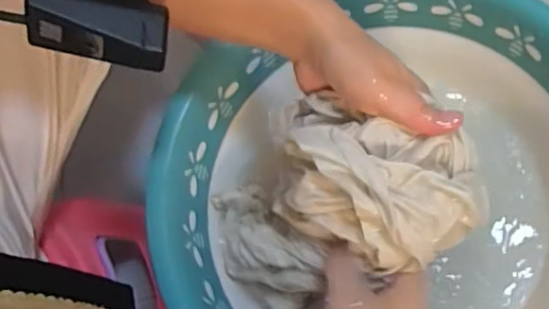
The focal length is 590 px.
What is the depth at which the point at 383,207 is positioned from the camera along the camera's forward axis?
0.35 m

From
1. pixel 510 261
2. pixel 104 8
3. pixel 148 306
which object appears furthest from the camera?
pixel 148 306

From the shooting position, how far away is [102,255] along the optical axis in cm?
67.4

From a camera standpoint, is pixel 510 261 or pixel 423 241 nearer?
pixel 423 241

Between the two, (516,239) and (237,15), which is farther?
(516,239)

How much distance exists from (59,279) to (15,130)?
12.5cm

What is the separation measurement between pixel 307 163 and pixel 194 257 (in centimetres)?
13.2

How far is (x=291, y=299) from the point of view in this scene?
1.615 ft

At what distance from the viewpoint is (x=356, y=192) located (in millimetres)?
357

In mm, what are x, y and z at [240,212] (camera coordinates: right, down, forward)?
(-27, 50, 507)

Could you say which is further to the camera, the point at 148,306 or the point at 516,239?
the point at 148,306

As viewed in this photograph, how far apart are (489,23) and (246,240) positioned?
269 millimetres

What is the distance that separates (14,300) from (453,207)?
32.9cm

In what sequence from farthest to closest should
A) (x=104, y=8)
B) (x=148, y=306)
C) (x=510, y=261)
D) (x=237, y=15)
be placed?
1. (x=148, y=306)
2. (x=510, y=261)
3. (x=237, y=15)
4. (x=104, y=8)

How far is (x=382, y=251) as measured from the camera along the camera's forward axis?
372 mm

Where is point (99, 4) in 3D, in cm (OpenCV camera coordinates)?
(-9.0, -7.8, 34.3)

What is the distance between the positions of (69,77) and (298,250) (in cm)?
24.5

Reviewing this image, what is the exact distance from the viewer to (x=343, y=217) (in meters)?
0.38

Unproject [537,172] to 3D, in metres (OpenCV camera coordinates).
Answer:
(0.244, 0.015, 0.512)

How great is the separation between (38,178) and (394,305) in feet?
1.08

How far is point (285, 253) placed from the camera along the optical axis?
0.44 m

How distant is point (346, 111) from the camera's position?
388 millimetres

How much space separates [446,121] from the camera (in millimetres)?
360
